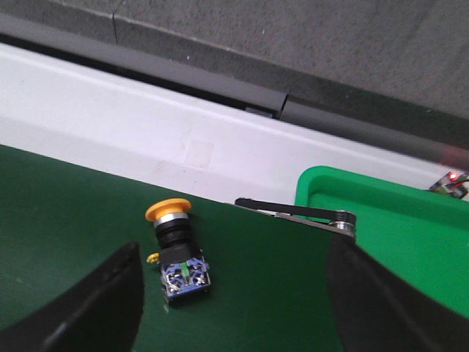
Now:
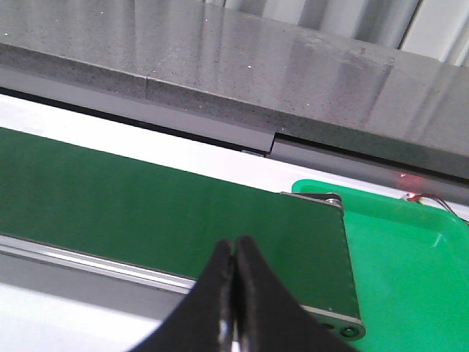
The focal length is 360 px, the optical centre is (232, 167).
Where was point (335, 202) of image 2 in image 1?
[346, 226]
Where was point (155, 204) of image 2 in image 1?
[108, 247]
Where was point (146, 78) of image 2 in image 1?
[112, 18]
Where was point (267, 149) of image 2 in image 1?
[278, 108]
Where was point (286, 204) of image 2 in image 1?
[281, 236]
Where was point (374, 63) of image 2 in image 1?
out of view
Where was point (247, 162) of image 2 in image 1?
[249, 128]
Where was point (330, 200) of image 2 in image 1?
[341, 224]
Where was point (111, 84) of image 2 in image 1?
[68, 24]
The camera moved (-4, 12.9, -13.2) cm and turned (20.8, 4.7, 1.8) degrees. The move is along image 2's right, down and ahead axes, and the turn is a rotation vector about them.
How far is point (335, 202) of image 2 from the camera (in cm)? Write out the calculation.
In image 1: (346, 226)
Lens distortion: small
With the camera's turn undone = (346, 226) rotated by (-20.8, -4.7, -1.8) degrees = (331, 368)
Disparity in y = 368 − 202 = 166 px
Pixels from centre = 368 − 167 = 201 px
Depth = (focal length × move down − pixels from centre × move ahead) / disparity = (360 × 12.9 − 201 × (-13.2)) / 166 = (4644 − (-2653.2)) / 166 = 7297.2 / 166 = 44.0 cm
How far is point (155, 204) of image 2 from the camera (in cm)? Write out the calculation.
In image 1: (108, 247)
Lens distortion: small
With the camera's turn undone = (108, 247) rotated by (-20.8, -4.7, -1.8) degrees = (54, 416)
Disparity in y = 416 − 204 = 212 px
Pixels from centre = 416 − 167 = 249 px
Depth = (focal length × move down − pixels from centre × move ahead) / disparity = (360 × 12.9 − 249 × (-13.2)) / 212 = (4644 − (-3286.8)) / 212 = 7930.8 / 212 = 37.4 cm
